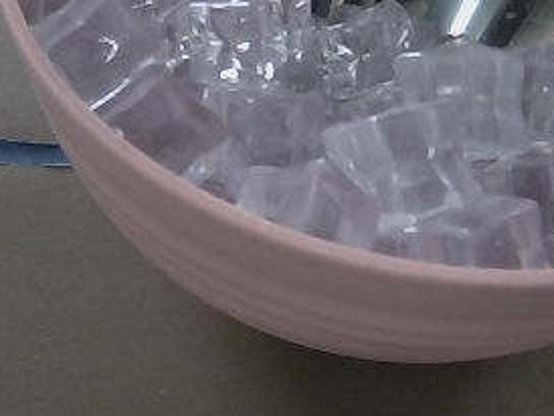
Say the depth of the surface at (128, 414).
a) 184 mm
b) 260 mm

b) 260 mm

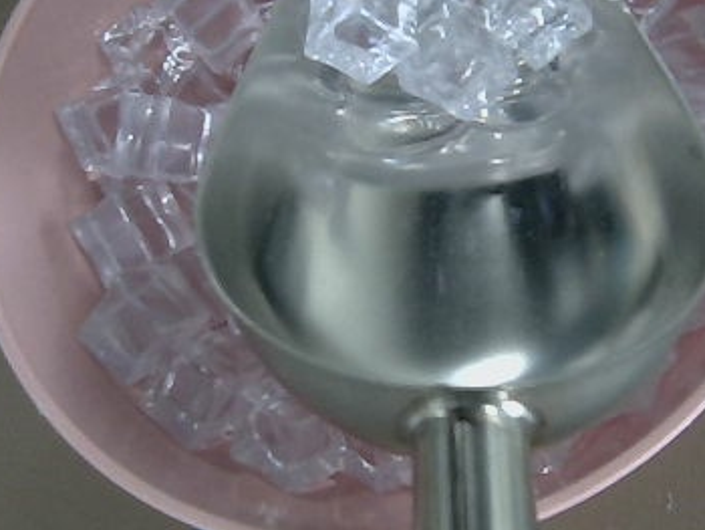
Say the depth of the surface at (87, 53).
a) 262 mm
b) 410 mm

a) 262 mm

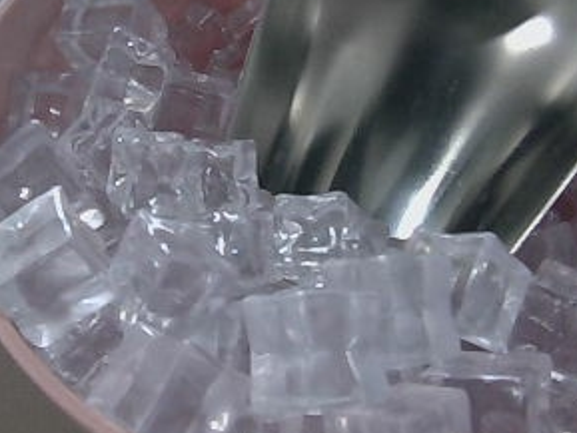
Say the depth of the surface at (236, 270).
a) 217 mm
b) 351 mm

a) 217 mm

